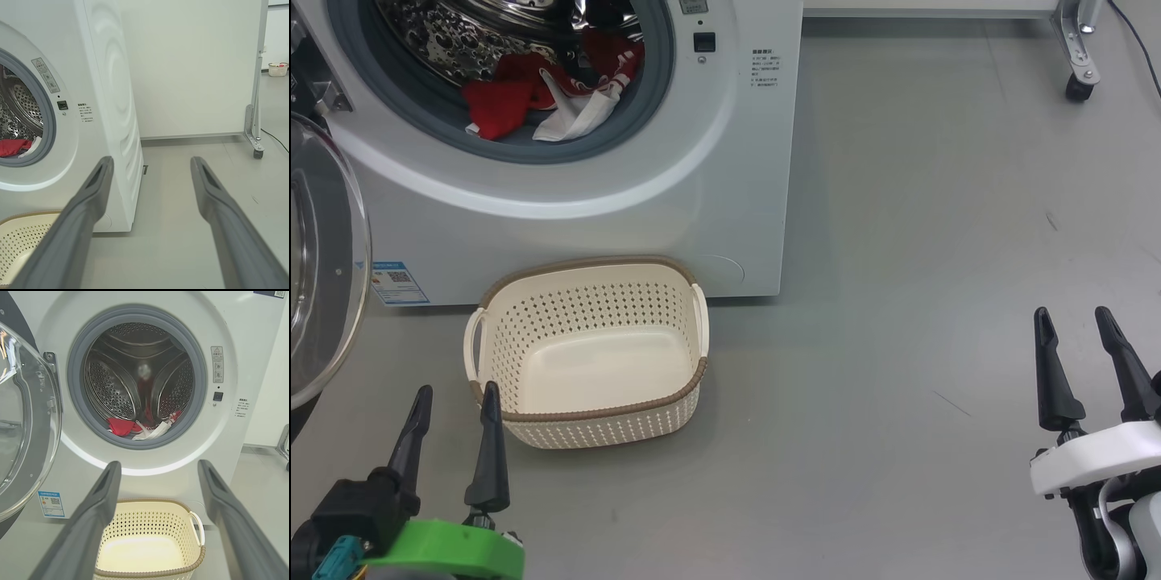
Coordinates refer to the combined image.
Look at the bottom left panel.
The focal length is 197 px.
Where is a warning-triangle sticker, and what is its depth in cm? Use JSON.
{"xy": [217, 364], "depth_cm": 44.8}
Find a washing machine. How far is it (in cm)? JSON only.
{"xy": [252, 351], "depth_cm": 41.8}
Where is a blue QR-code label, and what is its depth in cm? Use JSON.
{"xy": [51, 504], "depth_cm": 61.4}
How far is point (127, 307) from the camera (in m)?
0.397
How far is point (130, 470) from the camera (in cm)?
56.0
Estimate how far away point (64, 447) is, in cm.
52.1
